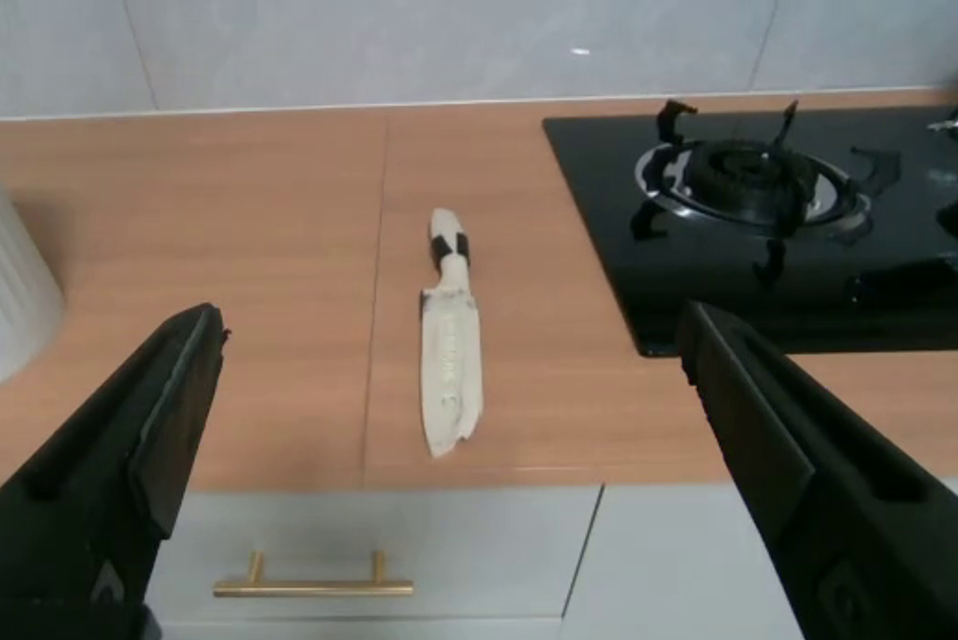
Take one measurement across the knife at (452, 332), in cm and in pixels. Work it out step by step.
Real span ≈ 3.6 cm
Edges: (423, 332), (479, 332)
Span in pixels = 479 - 423 = 56 px
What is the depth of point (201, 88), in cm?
75.6
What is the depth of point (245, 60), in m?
0.735
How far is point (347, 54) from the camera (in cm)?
73.1
